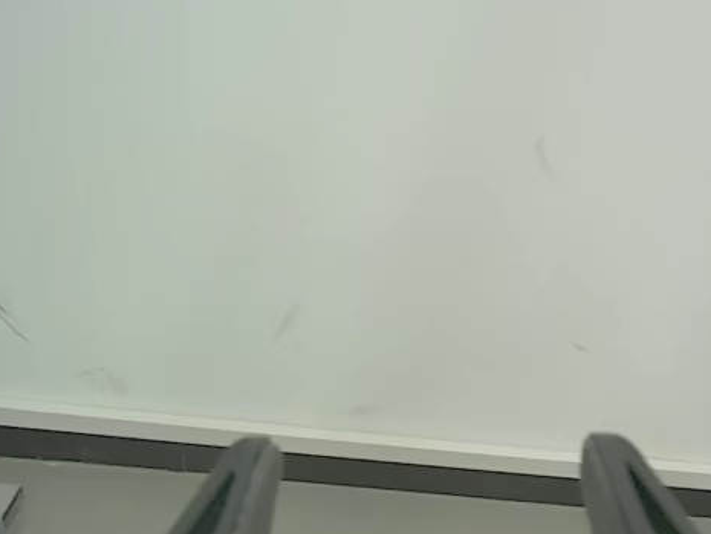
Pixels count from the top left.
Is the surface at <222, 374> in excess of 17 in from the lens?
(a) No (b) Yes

(b) Yes

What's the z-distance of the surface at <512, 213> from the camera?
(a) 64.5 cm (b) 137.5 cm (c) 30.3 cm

(a) 64.5 cm

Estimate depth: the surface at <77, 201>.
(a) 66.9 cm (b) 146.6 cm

(a) 66.9 cm

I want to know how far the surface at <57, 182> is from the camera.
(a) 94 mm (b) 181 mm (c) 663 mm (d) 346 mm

(c) 663 mm

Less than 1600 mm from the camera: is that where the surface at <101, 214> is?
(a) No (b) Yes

(b) Yes

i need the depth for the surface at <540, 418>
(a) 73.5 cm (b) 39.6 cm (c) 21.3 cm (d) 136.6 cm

(a) 73.5 cm

